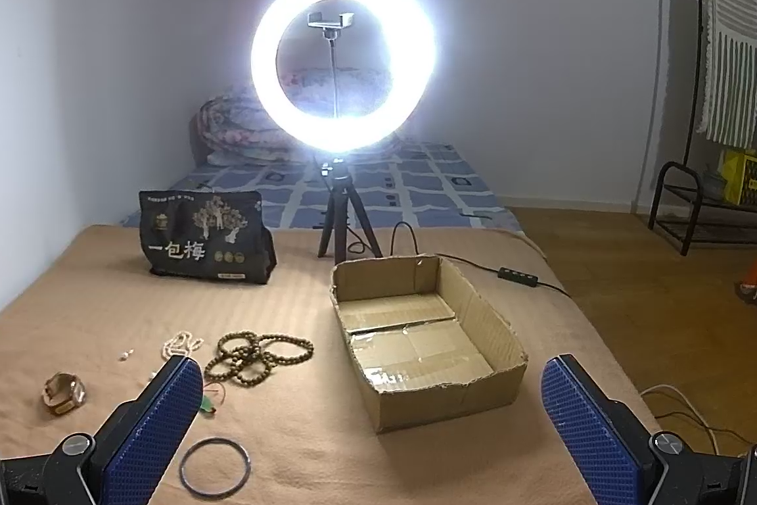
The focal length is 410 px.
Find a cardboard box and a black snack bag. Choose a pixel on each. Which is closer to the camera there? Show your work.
Cardboard box: at (433, 354), depth ≈ 47.4 cm
Black snack bag: at (192, 235), depth ≈ 61.9 cm
Compare the depths: 47.4 < 61.9
Closer: cardboard box
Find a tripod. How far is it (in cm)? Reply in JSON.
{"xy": [342, 187], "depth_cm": 61.7}
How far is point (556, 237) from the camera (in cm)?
163.6
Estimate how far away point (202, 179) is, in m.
1.232
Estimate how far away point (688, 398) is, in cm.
73.7
